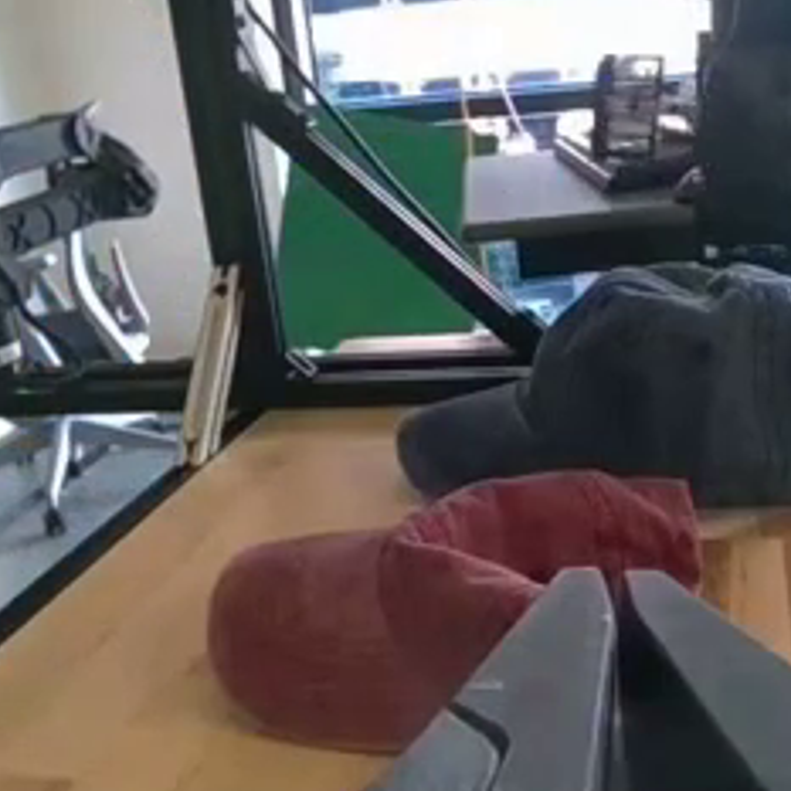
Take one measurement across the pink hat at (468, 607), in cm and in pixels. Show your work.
Real size ≈ 19.6 cm
Opposite edges: (220, 678), (694, 543)
Apparent size = √((694 − 220)² + (678 − 543)²) = 493 px
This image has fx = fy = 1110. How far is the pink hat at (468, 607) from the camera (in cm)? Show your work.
Distance = focal length × real size / apparent size = 1110 × 19.6 / 493 = 44.1 cm
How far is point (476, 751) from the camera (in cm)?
6.8
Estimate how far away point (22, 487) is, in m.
3.054
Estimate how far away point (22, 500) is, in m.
2.979
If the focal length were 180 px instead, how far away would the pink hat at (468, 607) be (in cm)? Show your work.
Distance = focal length × real size / apparent size = 180 × 19.6 / 493 = 7.2 cm
